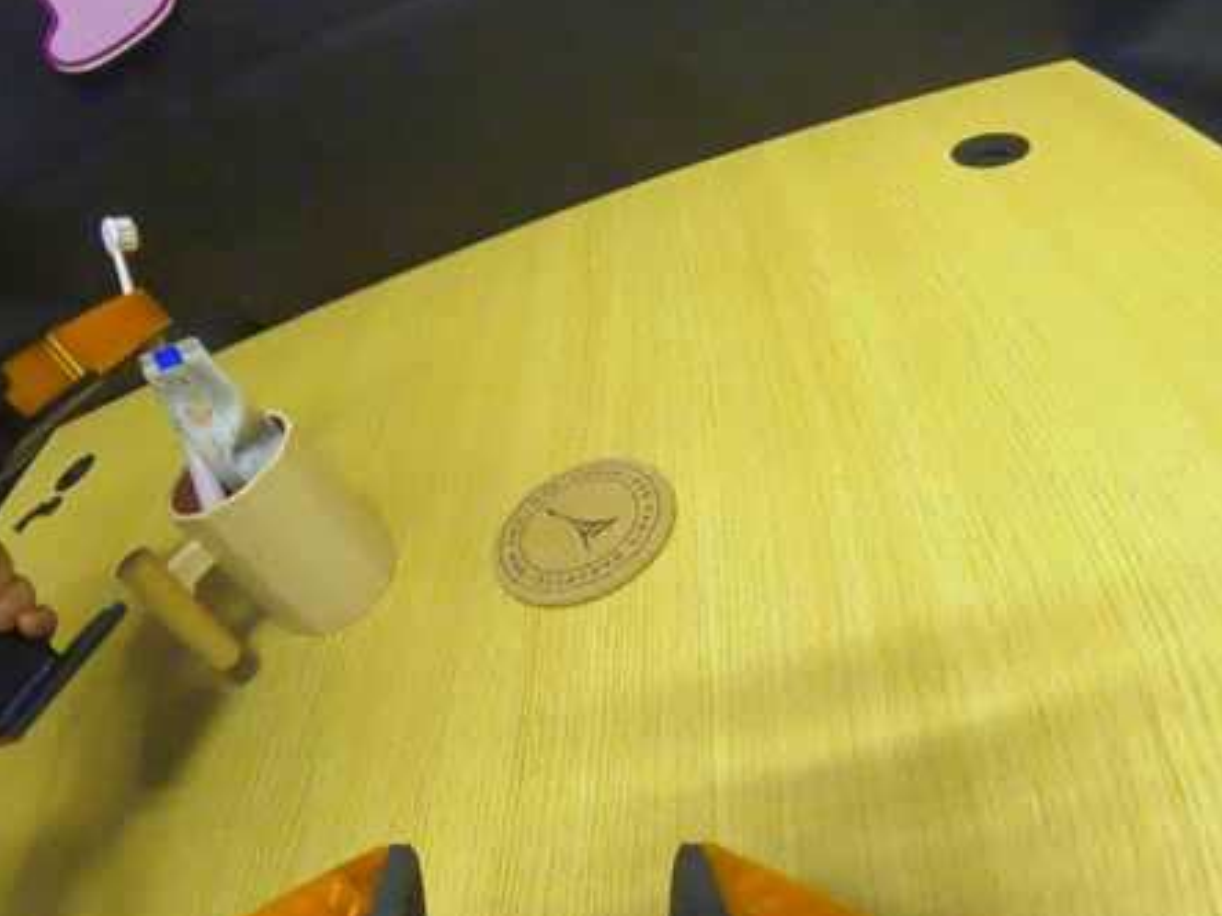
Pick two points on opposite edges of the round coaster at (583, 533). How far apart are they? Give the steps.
Actual span ≈ 9.0 cm
Edge pixels: (497, 576), (672, 489)
Span in pixels = √((672 - 497)² + (576 - 489)²) = 195 px
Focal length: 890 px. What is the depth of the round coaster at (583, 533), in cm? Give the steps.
Distance = focal length · actual span / span in pixels = 890 · 9.0 / 195 = 41.1 cm
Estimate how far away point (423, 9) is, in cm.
54.3
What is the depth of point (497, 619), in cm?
37.6
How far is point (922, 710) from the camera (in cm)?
25.1
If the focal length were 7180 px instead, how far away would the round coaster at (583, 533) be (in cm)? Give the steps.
Distance = focal length · actual span / span in pixels = 7180 · 9.0 / 195 = 331.4 cm
